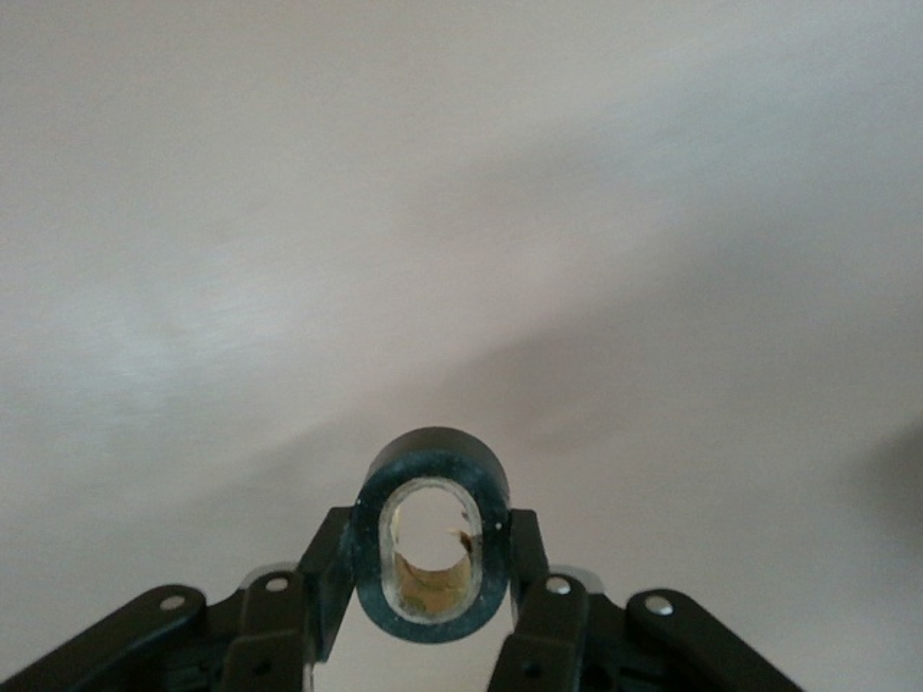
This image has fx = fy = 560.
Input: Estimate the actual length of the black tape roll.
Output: 5.8cm.
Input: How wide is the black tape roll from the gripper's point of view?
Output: 4.1cm.
